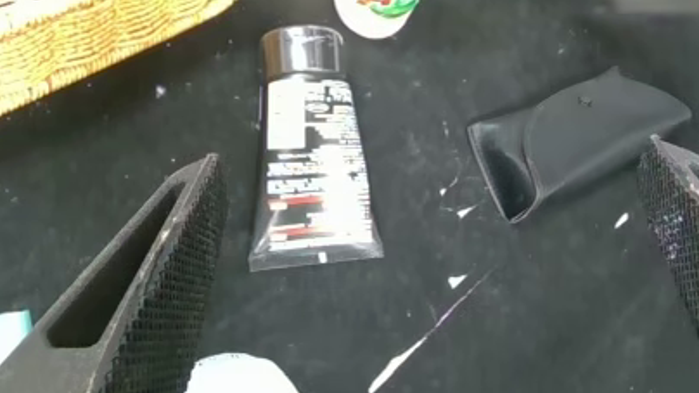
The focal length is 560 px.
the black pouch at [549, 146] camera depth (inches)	15
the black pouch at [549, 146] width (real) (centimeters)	6
